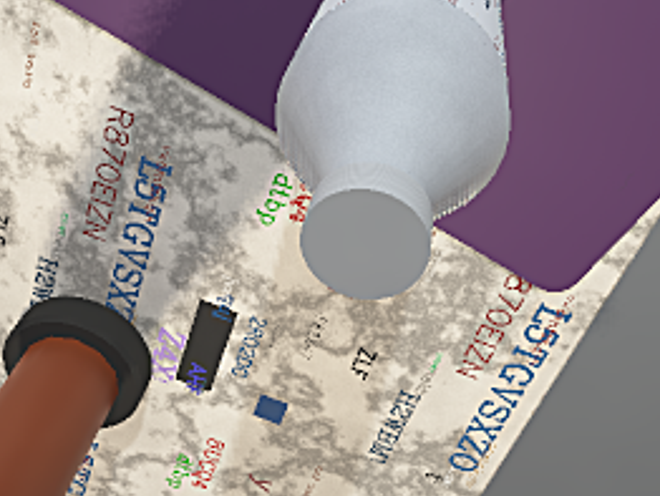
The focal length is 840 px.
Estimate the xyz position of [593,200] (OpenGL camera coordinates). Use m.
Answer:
(0.130, 0.024, -0.419)

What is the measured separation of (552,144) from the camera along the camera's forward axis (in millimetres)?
406

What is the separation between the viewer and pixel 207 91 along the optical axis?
418 mm

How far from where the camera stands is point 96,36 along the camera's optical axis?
1.351 ft

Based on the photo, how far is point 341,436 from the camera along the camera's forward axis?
53.6 centimetres

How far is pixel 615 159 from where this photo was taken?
0.406 m

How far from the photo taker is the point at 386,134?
20.7 centimetres

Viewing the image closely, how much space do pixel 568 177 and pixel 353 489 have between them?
25.9 cm

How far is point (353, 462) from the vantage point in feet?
1.792

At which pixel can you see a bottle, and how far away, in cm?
(396, 99), 21.3 cm

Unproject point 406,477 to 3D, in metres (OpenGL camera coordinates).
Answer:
(0.048, -0.142, -0.546)

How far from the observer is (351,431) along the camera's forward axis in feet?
1.747
